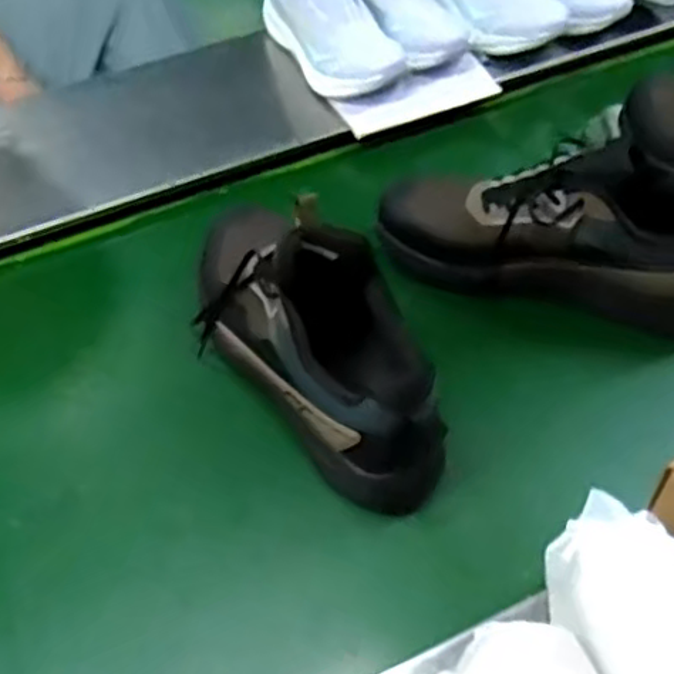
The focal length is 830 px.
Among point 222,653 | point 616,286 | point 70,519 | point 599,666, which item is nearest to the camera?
point 599,666

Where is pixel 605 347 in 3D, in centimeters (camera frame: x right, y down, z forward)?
(25.7, 1.1, 80.6)

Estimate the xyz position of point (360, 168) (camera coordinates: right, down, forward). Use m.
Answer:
(0.026, -0.192, 0.965)

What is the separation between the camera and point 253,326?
0.704 meters

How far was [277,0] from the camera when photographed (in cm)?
99.4

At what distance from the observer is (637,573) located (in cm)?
48.2

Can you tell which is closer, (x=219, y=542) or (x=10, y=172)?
(x=219, y=542)

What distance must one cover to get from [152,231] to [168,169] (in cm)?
8.1

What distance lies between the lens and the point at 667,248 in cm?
71.4

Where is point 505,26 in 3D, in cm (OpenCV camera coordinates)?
(19.6, -36.1, 100.0)

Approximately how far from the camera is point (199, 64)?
3.336 ft

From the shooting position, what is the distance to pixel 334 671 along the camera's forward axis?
0.601 meters

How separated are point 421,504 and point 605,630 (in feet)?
0.762

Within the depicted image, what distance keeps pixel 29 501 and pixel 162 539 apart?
120 mm

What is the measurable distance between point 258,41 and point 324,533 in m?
0.650

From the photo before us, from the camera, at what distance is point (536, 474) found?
700 mm

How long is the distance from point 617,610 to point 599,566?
0.092 feet

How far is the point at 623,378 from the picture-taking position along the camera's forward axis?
2.545ft

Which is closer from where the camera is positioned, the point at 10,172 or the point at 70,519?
the point at 70,519

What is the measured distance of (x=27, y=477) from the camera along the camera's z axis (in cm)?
68.8

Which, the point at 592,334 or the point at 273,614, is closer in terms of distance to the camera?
the point at 273,614

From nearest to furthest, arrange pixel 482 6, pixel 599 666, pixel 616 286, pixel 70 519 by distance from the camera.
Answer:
pixel 599 666, pixel 70 519, pixel 616 286, pixel 482 6

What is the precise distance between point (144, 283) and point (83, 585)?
350 mm
